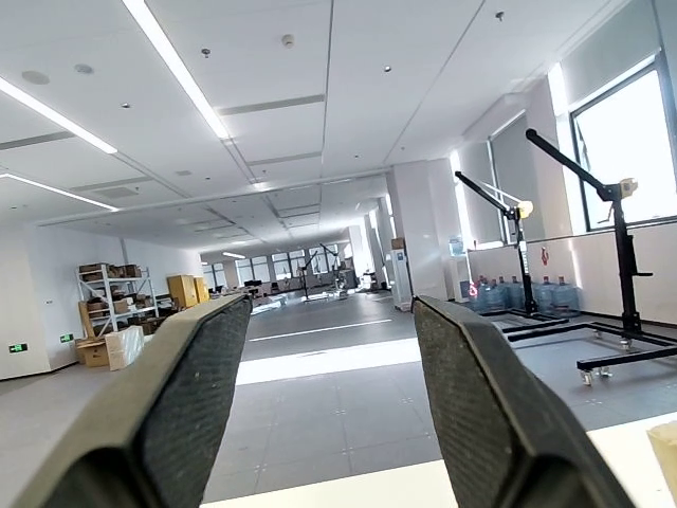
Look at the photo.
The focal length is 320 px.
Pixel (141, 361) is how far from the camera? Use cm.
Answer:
6.1 centimeters
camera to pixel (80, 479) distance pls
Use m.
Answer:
0.046 meters
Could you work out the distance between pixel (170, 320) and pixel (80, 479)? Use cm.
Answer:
3.2 centimeters
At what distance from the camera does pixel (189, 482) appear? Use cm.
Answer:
6.5 centimeters
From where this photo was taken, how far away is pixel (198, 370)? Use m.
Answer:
0.067 meters
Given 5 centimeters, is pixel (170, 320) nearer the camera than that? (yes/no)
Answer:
no
